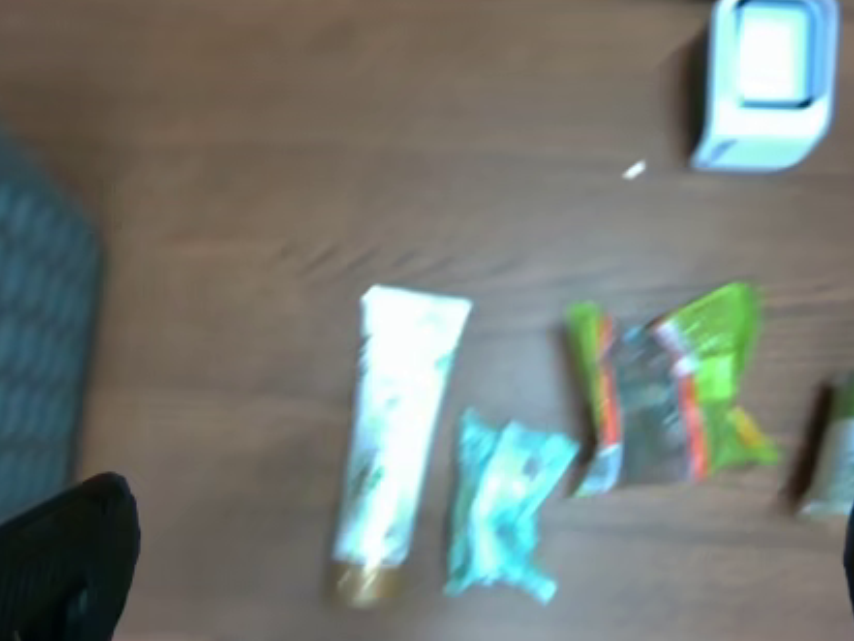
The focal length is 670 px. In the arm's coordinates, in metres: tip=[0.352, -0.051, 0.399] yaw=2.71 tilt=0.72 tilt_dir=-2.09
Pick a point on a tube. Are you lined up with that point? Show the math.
Tube: at (412, 323)
Going straight down, the gripper lands at: (436, 468)
Gap right in the picture ≈ -0.021 m
Gap up in the picture ≈ 0.103 m
Picture right, in the arm's axes = (cos(yaw), sin(yaw)) = (cos(2.71), sin(2.71)) = (-0.908, 0.418)
Picture up, in the arm's axes = (-sin(yaw), cos(yaw)) = (-0.418, -0.908)
Move = gap right × picture right + gap up × picture up = -0.021 × (-0.908, 0.418) + 0.103 × (-0.418, -0.908) = (-0.024, -0.102) m
Target = tip + move = (0.352, -0.051) + (-0.024, -0.102) = (0.328, -0.153) m
Length of the move = √((-0.024)² + (-0.102)²) = 0.105 m
Lined up (within 0.02 m)? 0.105 ≥ 0.02, so no
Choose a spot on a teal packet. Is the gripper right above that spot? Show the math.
Teal packet: at (513, 460)
Going straight down, the gripper lands at: (436, 468)
Gap right in the picture ≈ 0.051 m
Gap up in the picture ≈ 0.006 m
Picture right, in the arm's axes = (cos(yaw), sin(yaw)) = (cos(2.71), sin(2.71)) = (-0.908, 0.418)
Picture up, in the arm's axes = (-sin(yaw), cos(yaw)) = (-0.418, -0.908)
Move = gap right × picture right + gap up × picture up = 0.051 × (-0.908, 0.418) + 0.006 × (-0.418, -0.908) = (-0.049, 0.016) m
Target = tip + move = (0.352, -0.051) + (-0.049, 0.016) = (0.303, -0.035) m
Length of the move = √((-0.049)² + 0.016²) = 0.052 m
Lined up (within 0.02 m)? 0.052 ≥ 0.02, so no
